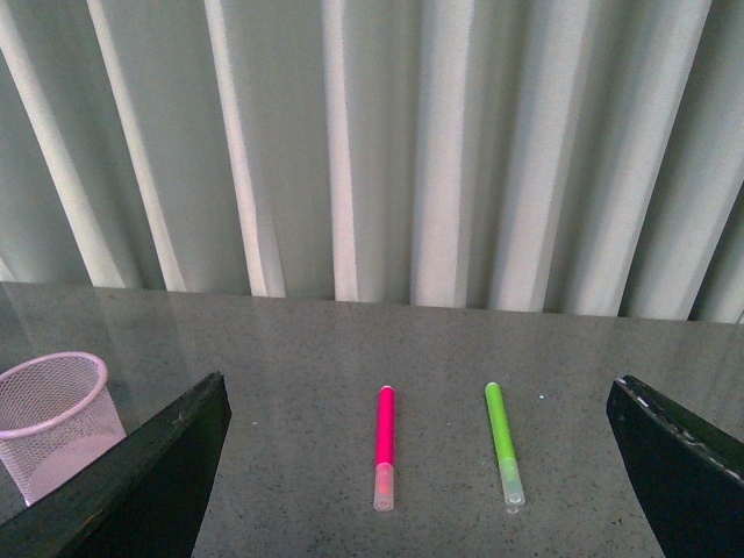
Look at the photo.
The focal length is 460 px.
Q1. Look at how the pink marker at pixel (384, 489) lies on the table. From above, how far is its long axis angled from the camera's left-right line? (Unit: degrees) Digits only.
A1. 88

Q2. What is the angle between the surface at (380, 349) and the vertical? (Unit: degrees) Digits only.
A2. 90

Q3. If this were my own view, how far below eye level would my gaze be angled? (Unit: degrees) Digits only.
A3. 28

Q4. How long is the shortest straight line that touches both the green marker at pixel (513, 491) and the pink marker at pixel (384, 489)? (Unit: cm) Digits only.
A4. 9.0

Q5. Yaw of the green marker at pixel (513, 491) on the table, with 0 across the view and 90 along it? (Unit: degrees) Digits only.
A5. 86

